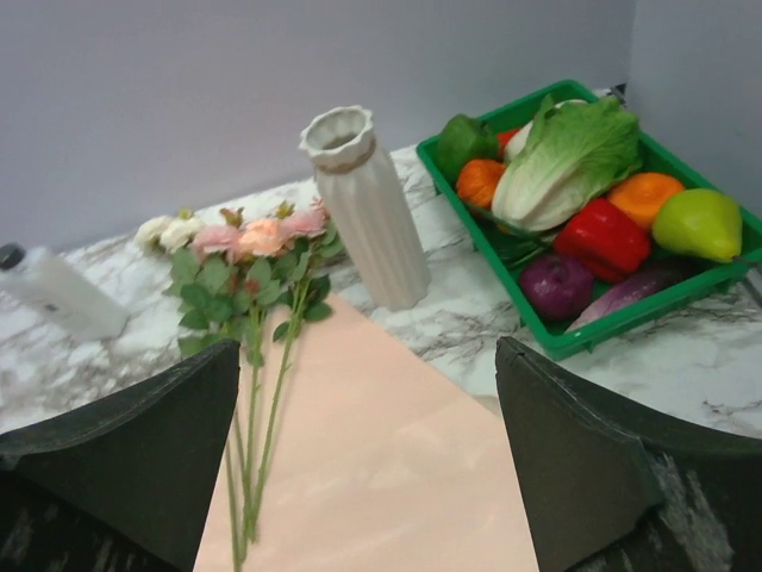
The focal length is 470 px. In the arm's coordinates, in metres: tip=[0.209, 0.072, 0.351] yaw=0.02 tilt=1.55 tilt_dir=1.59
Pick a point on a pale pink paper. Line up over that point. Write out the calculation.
Pale pink paper: pixel (393, 476)
Where the gripper would land: (485, 544)
Gap right in the picture ≈ -0.081 m
Gap up in the picture ≈ 0.066 m
Picture right, in the arm's axes = (cos(yaw), sin(yaw)) = (cos(0.02), sin(0.02)) = (1.000, 0.020)
Picture up, in the arm's axes = (-sin(yaw), cos(yaw)) = (-0.020, 1.000)
Move = gap right × picture right + gap up × picture up = -0.081 × (1.000, 0.020) + 0.066 × (-0.020, 1.000) = (-0.082, 0.064) m
Goal = tip + move = (0.209, 0.072) + (-0.082, 0.064) = (0.127, 0.136) m
Distance to move = √((-0.082)² + 0.064²) = 0.104 m
Lined up before moving (within 0.02 m)? 0.104 ≥ 0.02, so no
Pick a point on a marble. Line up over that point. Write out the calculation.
Marble: pixel (686, 364)
Where the gripper would land: (485, 544)
Gap right in the picture ≈ 0.215 m
Gap up in the picture ≈ 0.142 m
Picture right, in the arm's axes = (cos(yaw), sin(yaw)) = (cos(0.02), sin(0.02)) = (1.000, 0.020)
Picture up, in the arm's axes = (-sin(yaw), cos(yaw)) = (-0.020, 1.000)
Move = gap right × picture right + gap up × picture up = 0.215 × (1.000, 0.020) + 0.142 × (-0.020, 1.000) = (0.212, 0.146) m
Goal = tip + move = (0.209, 0.072) + (0.212, 0.146) = (0.421, 0.218) m
Distance to move = √(0.212² + 0.146²) = 0.257 m
Lined up before moving (within 0.02 m)? 0.257 ≥ 0.02, so no
